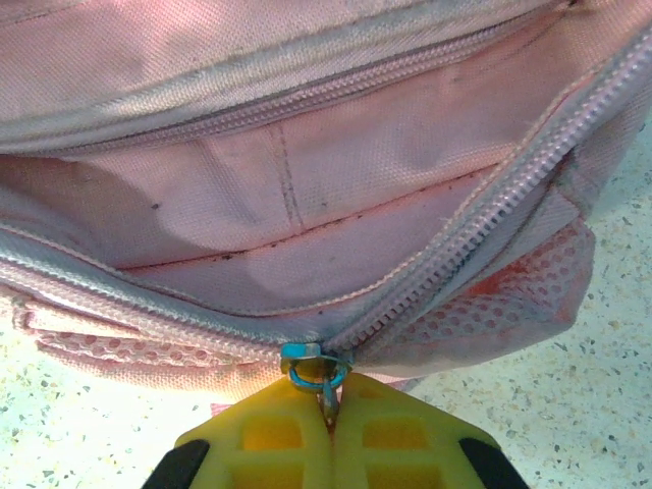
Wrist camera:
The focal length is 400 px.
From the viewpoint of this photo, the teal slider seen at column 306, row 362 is 0.079 m away.
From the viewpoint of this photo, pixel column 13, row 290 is 0.080 m away.
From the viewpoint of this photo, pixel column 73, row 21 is 0.086 m away.
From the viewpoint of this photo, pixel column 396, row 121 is 0.096 m away.
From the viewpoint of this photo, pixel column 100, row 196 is 0.095 m away.
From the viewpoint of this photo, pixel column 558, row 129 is 0.086 m away.
